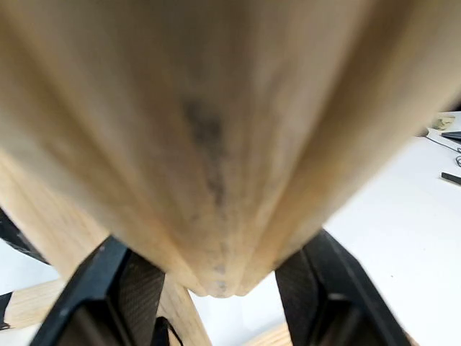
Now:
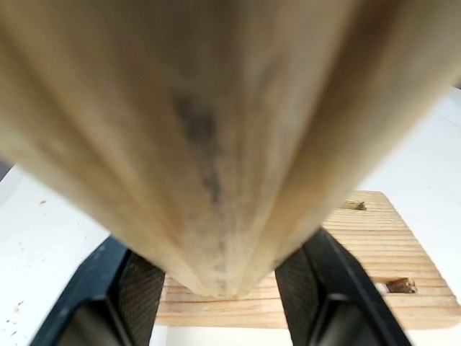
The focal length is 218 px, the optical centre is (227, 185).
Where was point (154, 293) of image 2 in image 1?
on the gripper
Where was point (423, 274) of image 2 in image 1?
out of view
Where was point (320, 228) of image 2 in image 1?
on the gripper
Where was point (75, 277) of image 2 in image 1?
on the gripper
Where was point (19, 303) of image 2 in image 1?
out of view
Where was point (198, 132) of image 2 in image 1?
moved
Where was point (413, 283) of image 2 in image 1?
out of view
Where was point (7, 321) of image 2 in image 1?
out of view
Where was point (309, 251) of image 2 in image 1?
on the gripper
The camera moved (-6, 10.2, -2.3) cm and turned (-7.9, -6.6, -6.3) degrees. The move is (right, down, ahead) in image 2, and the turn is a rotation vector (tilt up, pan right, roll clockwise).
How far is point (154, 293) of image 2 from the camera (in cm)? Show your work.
In image 1: it moves with the camera, so can't triangulate
Depth by eye ≈ 7.9 cm
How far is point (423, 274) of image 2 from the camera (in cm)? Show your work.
In image 1: out of view, so can't triangulate
Depth by eye ≈ 14.2 cm
